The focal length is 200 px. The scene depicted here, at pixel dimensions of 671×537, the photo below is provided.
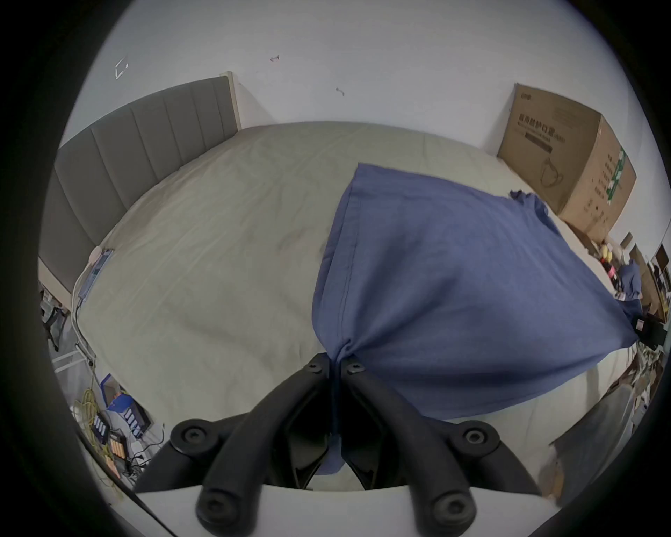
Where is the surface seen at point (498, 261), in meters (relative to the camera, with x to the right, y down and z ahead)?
(0.242, -0.012, 0.231)

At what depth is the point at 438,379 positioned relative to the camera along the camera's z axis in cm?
14.6

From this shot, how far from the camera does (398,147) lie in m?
0.553

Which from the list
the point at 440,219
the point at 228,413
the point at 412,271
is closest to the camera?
the point at 228,413

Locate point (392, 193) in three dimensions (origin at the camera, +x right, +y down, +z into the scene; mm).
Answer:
(101, -135, 327)

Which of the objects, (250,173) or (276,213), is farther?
(250,173)

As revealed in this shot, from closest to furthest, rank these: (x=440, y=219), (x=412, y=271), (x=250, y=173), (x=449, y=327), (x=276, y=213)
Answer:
1. (x=449, y=327)
2. (x=412, y=271)
3. (x=440, y=219)
4. (x=276, y=213)
5. (x=250, y=173)

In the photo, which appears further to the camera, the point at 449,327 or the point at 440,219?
the point at 440,219

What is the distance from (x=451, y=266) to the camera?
22.3 cm

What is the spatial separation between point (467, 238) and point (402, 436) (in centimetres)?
29.8

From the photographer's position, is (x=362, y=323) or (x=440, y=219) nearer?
(x=362, y=323)

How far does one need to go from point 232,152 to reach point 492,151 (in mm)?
1311

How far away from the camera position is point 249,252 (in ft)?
0.846

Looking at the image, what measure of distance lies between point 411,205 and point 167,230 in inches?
18.36

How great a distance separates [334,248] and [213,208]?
27.8cm

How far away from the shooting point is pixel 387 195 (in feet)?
1.052

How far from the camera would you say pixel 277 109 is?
2.689 ft

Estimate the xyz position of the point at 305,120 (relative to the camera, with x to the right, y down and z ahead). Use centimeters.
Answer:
(-16.6, -80.3, 86.5)

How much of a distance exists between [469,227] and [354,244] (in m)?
0.202

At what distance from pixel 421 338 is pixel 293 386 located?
140 mm

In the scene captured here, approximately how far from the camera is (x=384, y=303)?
187 millimetres

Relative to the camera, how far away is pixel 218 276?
23.2 cm

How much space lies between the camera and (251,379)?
0.157 m
